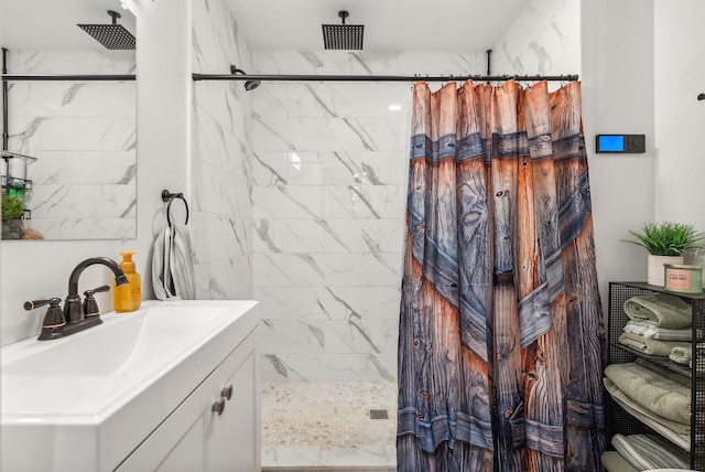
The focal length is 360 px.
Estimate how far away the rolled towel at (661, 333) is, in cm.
149.9
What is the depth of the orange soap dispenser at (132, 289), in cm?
128.6
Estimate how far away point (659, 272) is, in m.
1.630
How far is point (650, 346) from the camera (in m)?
1.489
